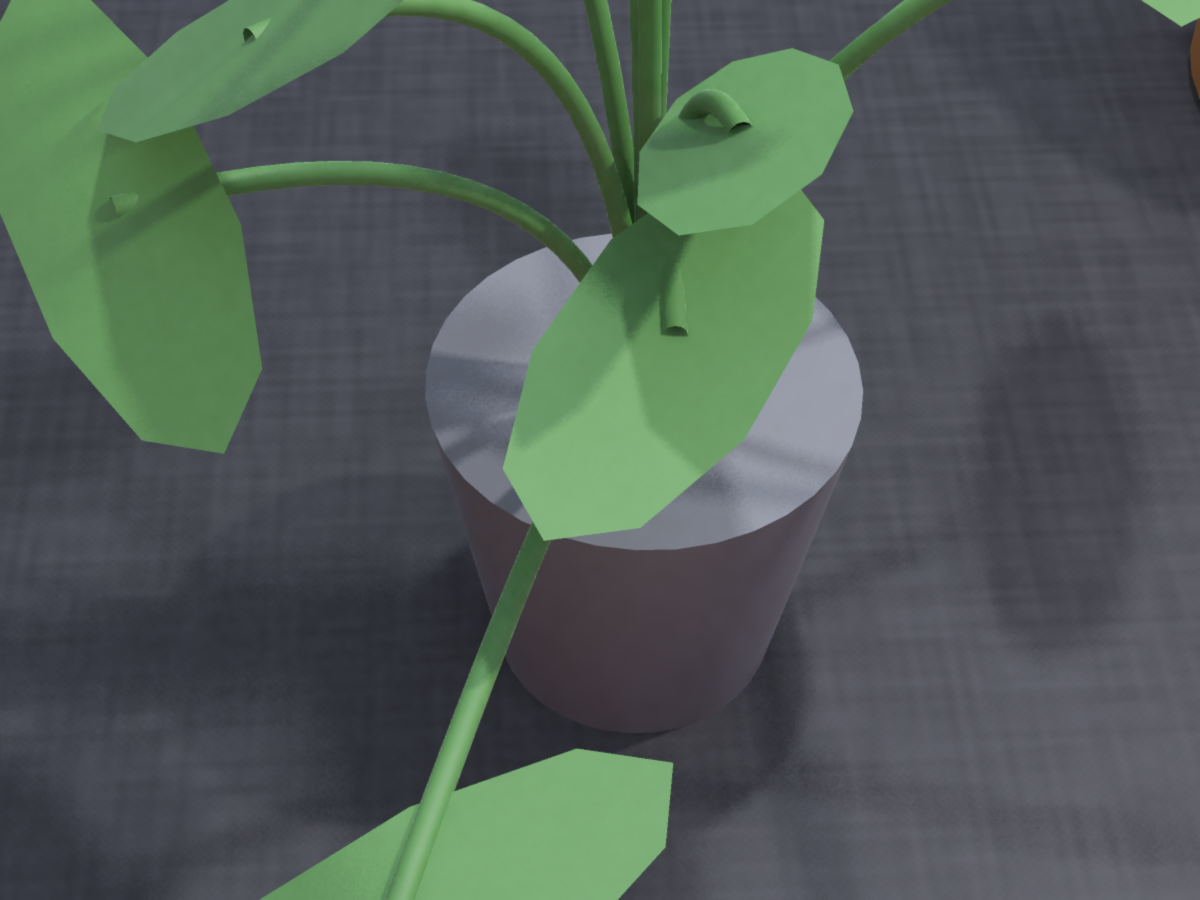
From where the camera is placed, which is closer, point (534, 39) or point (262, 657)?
point (534, 39)

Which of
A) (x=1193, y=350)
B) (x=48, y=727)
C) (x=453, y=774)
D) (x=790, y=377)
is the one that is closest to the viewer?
(x=453, y=774)

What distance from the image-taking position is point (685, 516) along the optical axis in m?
0.418

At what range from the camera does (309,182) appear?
364mm

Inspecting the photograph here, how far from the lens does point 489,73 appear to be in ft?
2.064

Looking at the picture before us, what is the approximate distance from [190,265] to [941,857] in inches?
8.26

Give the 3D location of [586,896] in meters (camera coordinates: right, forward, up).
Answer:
(-0.002, 0.301, -0.061)

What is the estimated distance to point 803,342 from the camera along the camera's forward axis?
1.473 ft

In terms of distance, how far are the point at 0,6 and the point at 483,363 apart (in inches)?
10.90

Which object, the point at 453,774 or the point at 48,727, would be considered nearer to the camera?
the point at 453,774

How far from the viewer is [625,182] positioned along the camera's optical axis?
40.6cm

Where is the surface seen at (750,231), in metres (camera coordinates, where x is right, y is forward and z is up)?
(0.025, 0.361, 0.036)

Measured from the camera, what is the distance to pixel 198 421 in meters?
0.336

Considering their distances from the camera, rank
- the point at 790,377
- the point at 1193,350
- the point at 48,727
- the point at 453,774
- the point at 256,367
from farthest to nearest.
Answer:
1. the point at 1193,350
2. the point at 48,727
3. the point at 790,377
4. the point at 256,367
5. the point at 453,774

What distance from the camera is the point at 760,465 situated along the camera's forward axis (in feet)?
1.399

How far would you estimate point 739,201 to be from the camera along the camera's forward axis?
1.020ft

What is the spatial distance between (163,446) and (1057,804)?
0.225 metres

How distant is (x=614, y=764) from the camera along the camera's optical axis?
31.6 cm

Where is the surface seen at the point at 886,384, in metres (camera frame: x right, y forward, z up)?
(0.071, 0.550, 0.016)

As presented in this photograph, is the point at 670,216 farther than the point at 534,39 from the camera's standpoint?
No

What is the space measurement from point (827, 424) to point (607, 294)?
10.1cm

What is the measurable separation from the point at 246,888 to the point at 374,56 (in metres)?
0.272

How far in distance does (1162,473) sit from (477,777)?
18.4cm
